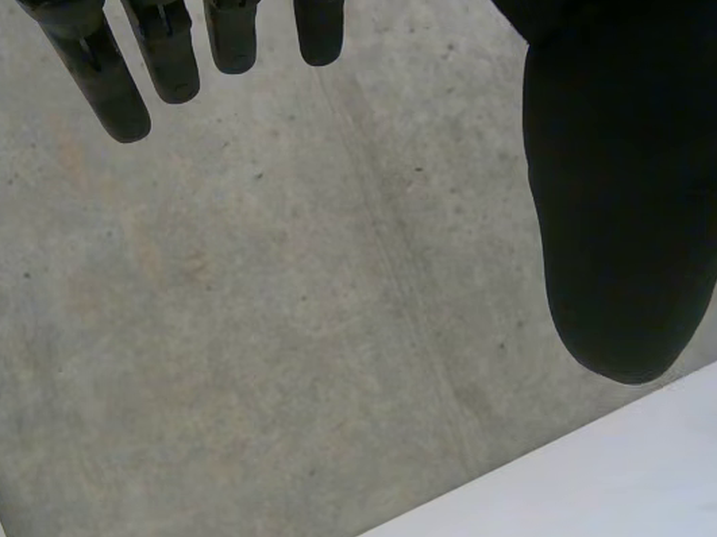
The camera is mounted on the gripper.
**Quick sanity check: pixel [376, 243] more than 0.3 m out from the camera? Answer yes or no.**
yes

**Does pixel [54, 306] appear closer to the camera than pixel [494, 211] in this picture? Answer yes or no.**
yes

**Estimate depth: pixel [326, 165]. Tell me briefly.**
Depth: 0.714 m.

